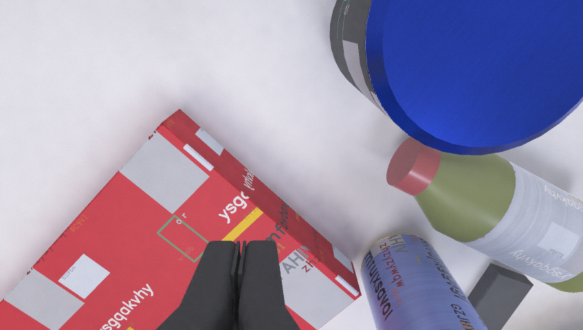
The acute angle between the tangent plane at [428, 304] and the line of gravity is 0°.
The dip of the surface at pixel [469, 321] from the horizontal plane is 90°.
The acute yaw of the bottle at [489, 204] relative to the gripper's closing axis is 27°.
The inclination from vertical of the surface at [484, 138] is 90°.
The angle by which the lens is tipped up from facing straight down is 20°.
